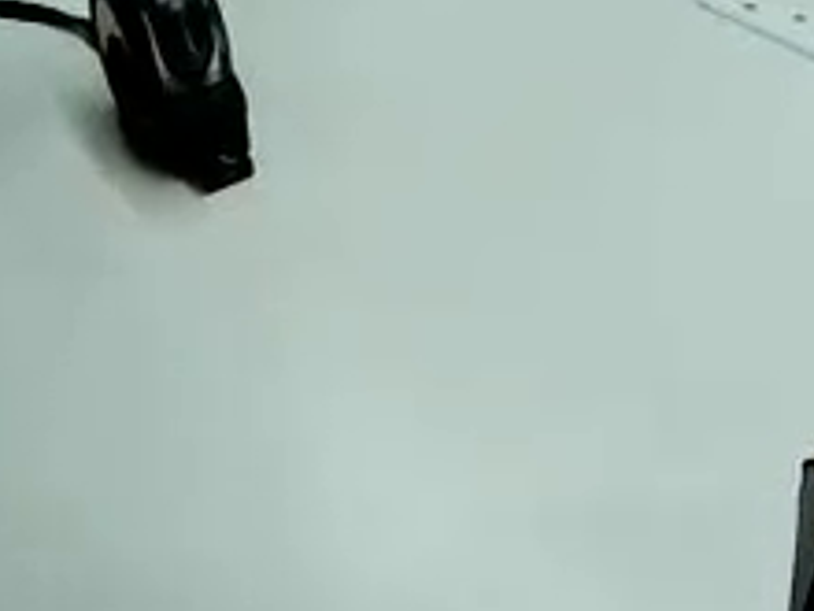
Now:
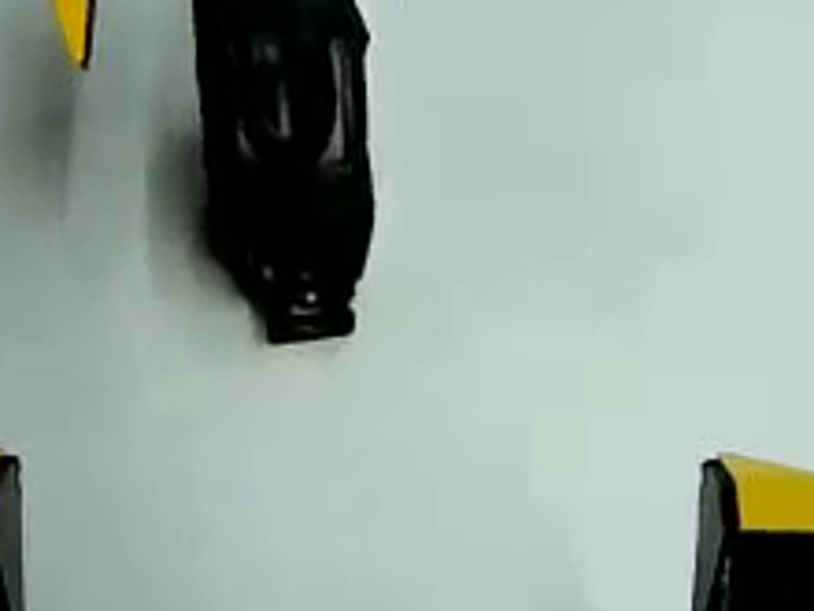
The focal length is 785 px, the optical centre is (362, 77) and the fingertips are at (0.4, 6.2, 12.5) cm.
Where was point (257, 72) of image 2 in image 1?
[173, 19]
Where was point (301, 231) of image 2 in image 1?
[202, 122]
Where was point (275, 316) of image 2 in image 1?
[204, 177]
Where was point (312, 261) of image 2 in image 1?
[218, 136]
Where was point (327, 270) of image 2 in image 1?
[228, 140]
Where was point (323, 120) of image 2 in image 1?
[207, 47]
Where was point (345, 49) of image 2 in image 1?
[209, 2]
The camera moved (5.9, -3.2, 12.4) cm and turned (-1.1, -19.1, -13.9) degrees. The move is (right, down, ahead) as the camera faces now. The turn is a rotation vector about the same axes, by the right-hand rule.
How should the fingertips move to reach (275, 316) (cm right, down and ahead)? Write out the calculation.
Same point in image 1: (204, 177)
Lens distortion: small
With the camera's turn undone = (204, 177) rotated by (1.1, 19.1, 13.9) degrees = (449, 152)
Disparity in x = 449 - 275 = 174 px
Pixels from centre = 449 - 362 = 87 px
Depth = (focal length · move right - pixels from centre · move ahead) / disparity = (785 · 5.9 - 87 · 12.4) / 174 = (4631.5 - 1078.8) / 174 = 3552.7 / 174 = 20.4 cm
Right of the camera ≈ -2.3 cm
Down from the camera ≈ 6.5 cm
Offset = (right, down, depth) - fingertips = (-2.3, 6.5, 20.4) - (0.4, 6.2, 12.5) = (-2.7, 0.3, 7.9) cm
Between the fingers? no
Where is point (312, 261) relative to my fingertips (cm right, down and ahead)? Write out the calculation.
Same point in image 1: (218, 136)
Lens distortion: small
With the camera's turn undone = (218, 136) rotated by (1.1, 19.1, 13.9) degrees = (472, 116)
Disparity in x = 472 - 312 = 160 px
Pixels from centre = 472 - 362 = 110 px
Depth = (focal length · move right - pixels from centre · move ahead) / disparity = (785 · 5.9 - 110 · 12.4) / 160 = (4631.5 - 1364) / 160 = 3267.5 / 160 = 20.4 cm
Right of the camera = (x - centre x) · depth / focal length = (312 - 362) · 20.4 / 785 = -1.3 cm
Down from the camera = (y - centre y) · depth / focal length = (261 - 77) · 20.4 / 785 = 4.8 cm
Offset = (right, down, depth) - fingertips = (-1.3, 4.8, 20.4) - (0.4, 6.2, 12.5) = (-1.7, -1.4, 7.9) cm
Between the fingers? no
